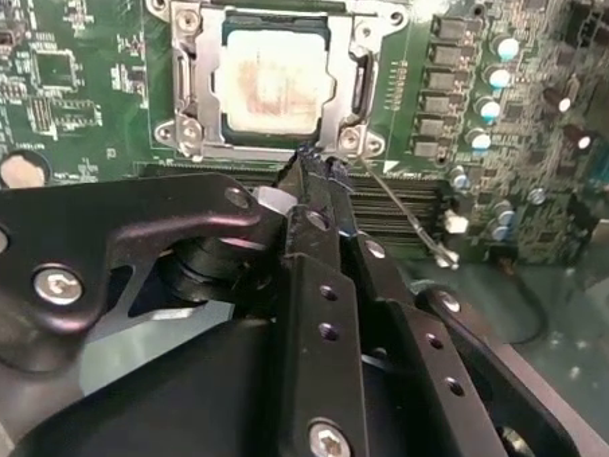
line length the spot at pixel [66, 406] to the thin locking lever located at [416, 227]: 0.213m
range to the cpu located at [272, 88]: 0.216m
dist the cpu located at [272, 88] to the spot at pixel [307, 354]: 0.160m
d(the spot at pixel [526, 249], the spot at pixel [303, 195]): 0.183m
